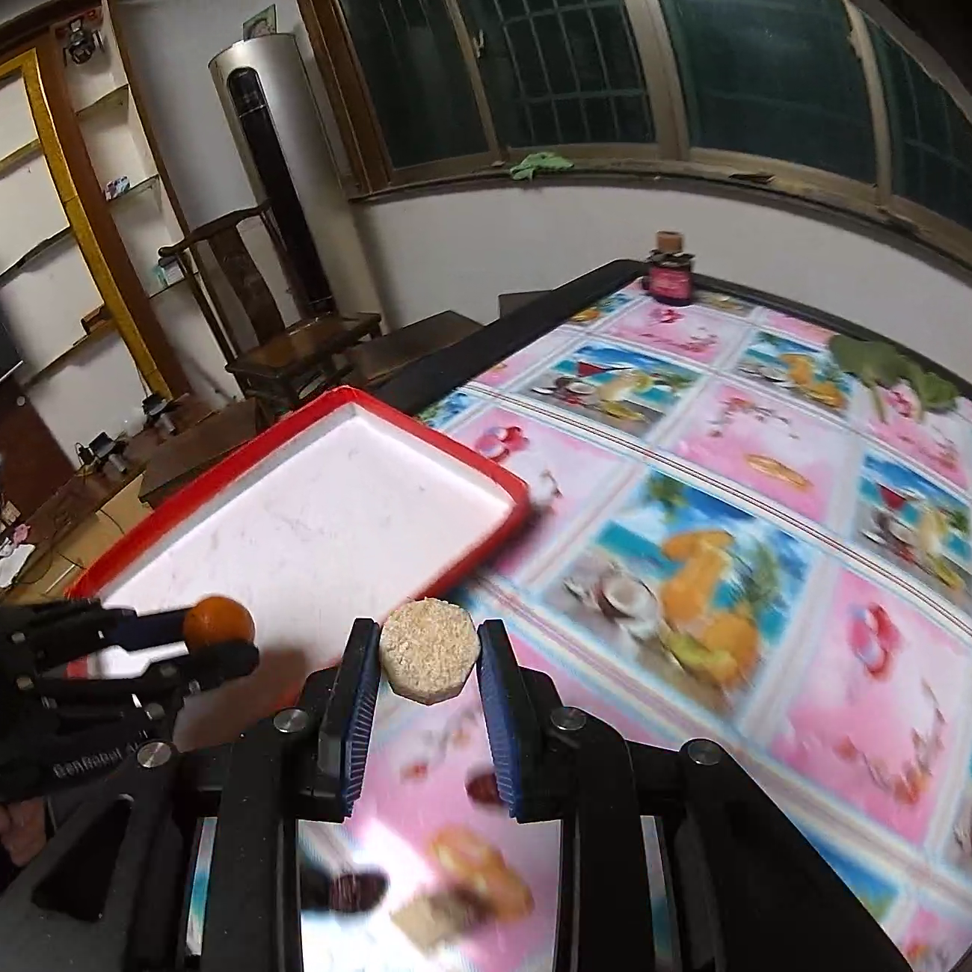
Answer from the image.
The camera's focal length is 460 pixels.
Q: I want to know how far the round orange is from the camera. A rough figure will do.
A: around 20cm
Q: Depth reading at the pale beige rough-cut fruit chunk at pixel 427,639? A rough figure will do.
A: around 11cm
Q: what is distance between the round orange at pixel 215,619 and the glossy patterned cloth at pixel 759,558
A rough figure will do.
A: around 29cm
